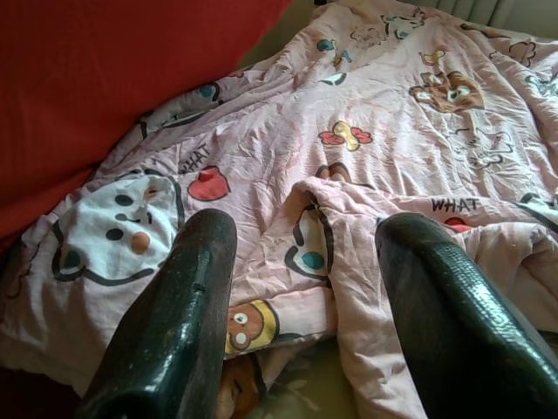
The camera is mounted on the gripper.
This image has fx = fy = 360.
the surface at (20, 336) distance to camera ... 17 in
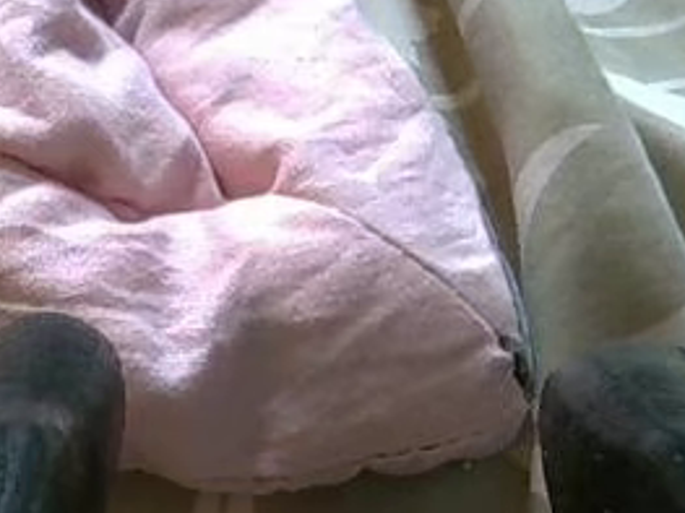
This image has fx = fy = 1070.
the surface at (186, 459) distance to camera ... 6 in
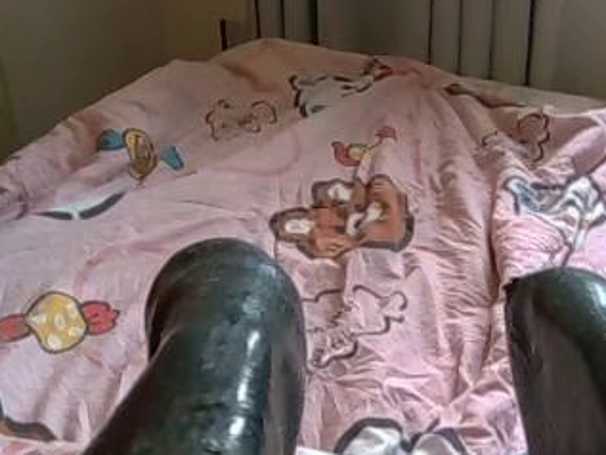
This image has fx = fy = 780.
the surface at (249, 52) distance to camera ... 55 in
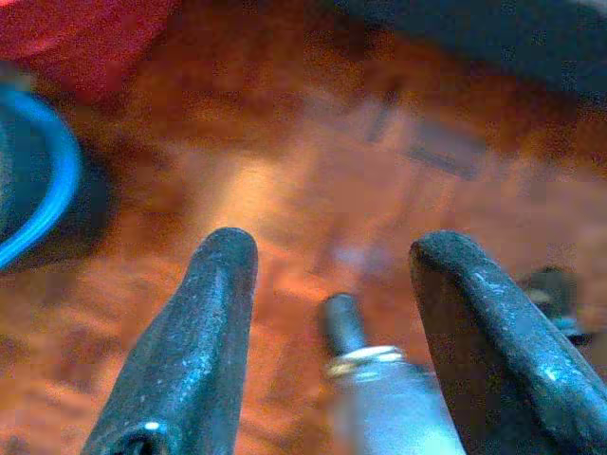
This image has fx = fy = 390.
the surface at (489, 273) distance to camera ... 3 in
